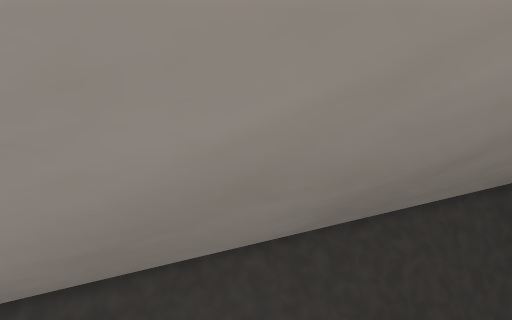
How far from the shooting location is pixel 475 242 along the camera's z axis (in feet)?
5.024

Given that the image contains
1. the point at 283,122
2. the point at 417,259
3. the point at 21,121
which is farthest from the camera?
the point at 417,259

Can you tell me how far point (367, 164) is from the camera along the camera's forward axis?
0.649 m

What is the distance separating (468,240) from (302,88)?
1428 millimetres

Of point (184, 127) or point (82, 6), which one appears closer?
point (82, 6)

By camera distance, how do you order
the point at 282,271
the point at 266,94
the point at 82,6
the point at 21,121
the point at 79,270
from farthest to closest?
the point at 282,271, the point at 79,270, the point at 266,94, the point at 21,121, the point at 82,6

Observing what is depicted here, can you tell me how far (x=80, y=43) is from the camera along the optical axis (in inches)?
8.25

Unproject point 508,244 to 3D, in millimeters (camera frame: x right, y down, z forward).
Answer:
(893, 299, 1564)

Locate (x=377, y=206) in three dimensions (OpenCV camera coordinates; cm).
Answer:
(33.7, 12.9, 122.7)

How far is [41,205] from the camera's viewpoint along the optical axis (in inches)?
17.00

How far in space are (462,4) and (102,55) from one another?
212 millimetres

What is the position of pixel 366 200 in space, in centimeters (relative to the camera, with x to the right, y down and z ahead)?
(26.0, 9.5, 104.1)

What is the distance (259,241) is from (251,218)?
1.541 ft

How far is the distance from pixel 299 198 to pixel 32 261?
17.46 inches

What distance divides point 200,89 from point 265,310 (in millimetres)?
1093

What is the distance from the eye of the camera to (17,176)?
34.6cm

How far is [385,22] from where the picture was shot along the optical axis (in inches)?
10.46

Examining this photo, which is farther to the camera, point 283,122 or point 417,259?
point 417,259

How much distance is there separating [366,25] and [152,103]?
14.2 cm

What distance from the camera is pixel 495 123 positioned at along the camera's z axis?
2.000 ft

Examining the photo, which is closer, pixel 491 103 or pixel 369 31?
pixel 369 31

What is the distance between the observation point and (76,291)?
3.800 feet

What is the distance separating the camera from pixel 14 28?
0.188 metres
